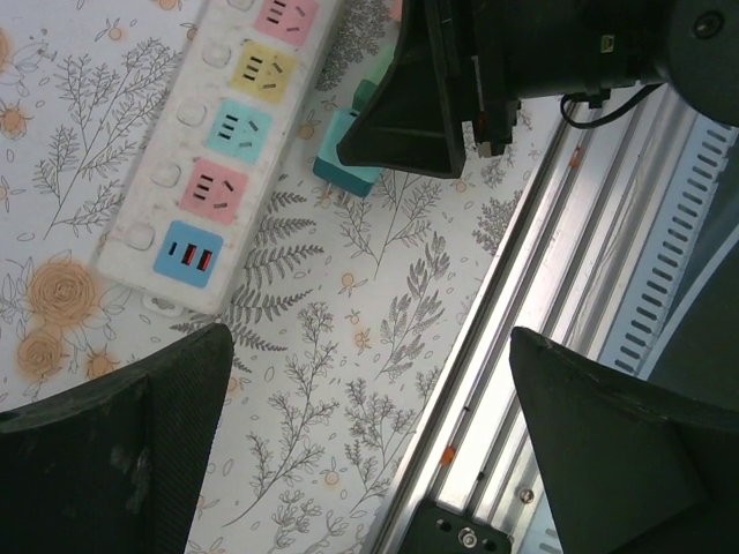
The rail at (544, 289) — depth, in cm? Its depth is about 33.4 cm.
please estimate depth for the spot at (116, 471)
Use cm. Its depth is about 8.3 cm.
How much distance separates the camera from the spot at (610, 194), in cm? Looks like 34.4 cm.
